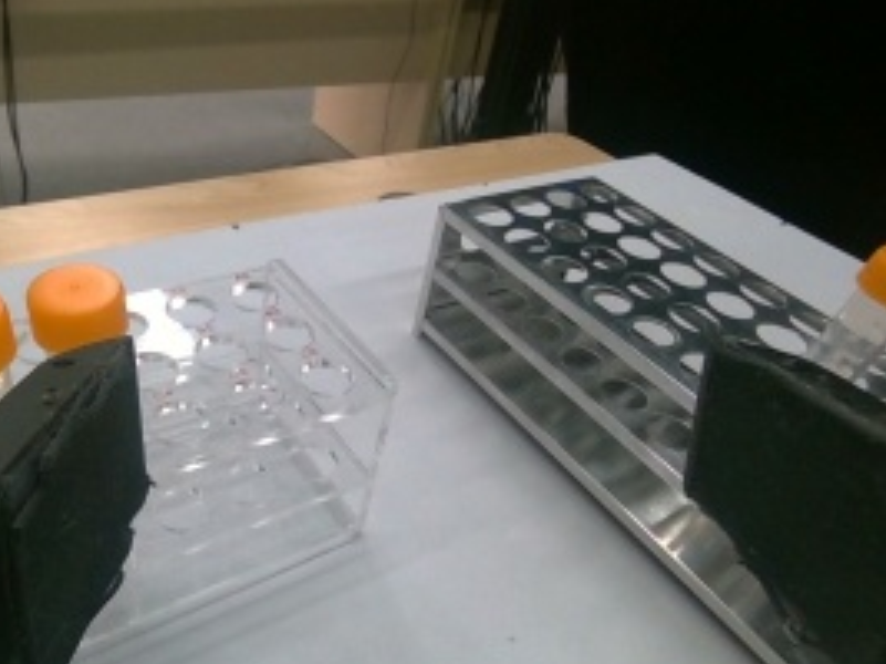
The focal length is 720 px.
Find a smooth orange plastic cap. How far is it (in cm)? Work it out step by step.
Pixel: (74, 293)
Opposite edges: (32, 316), (125, 292)
Size in pixels = √((125 - 32)² + (316 - 292)²) = 96 px
Actual size ≈ 2.0 cm
Distance = focal length × actual size / size in pixels = 720 × 2.0 / 96 = 15.0 cm
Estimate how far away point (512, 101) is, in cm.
150.2
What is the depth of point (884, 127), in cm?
97.9
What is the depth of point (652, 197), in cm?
54.3
